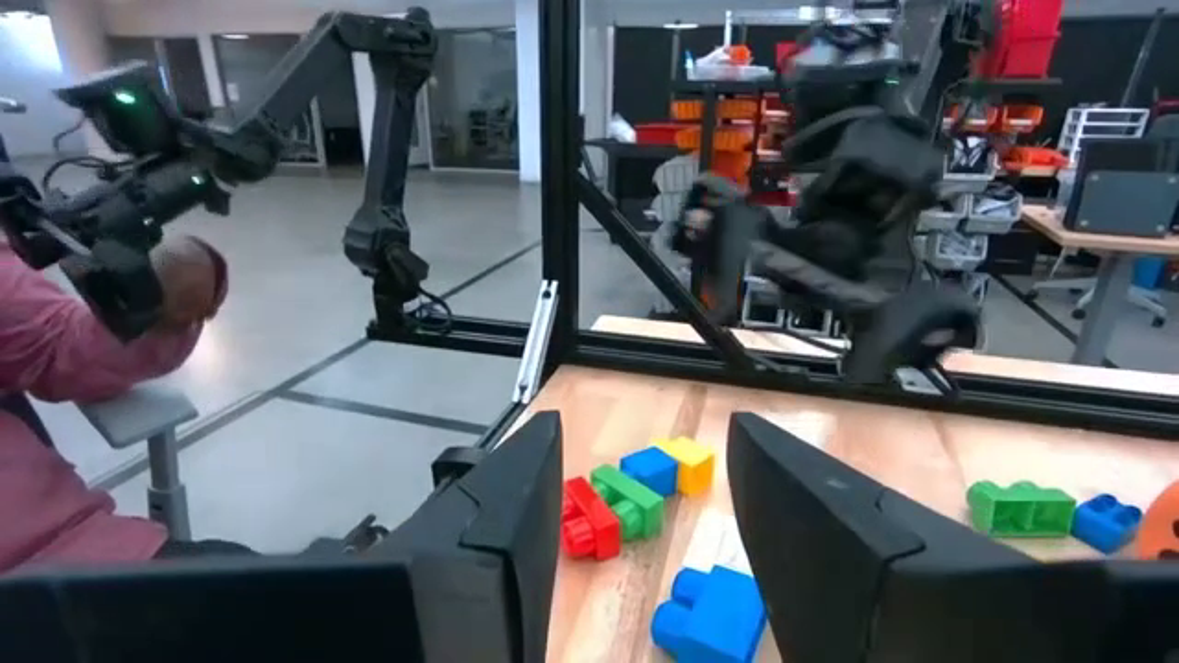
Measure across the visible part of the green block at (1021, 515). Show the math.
Physical span ≈ 4.2 cm
Edge pixels: (1021, 481), (1021, 536)
Span in pixels = 536 - 481 = 55 px
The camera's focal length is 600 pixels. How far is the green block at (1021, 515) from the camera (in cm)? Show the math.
Depth = focal length · physical span / span in pixels = 600 · 4.2 / 55 = 45.8 cm
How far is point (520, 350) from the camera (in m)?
0.761
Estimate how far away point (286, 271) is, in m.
3.890
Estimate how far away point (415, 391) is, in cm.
239.8
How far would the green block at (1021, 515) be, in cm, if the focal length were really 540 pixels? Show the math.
Depth = focal length · physical span / span in pixels = 540 · 4.2 / 55 = 41.2 cm
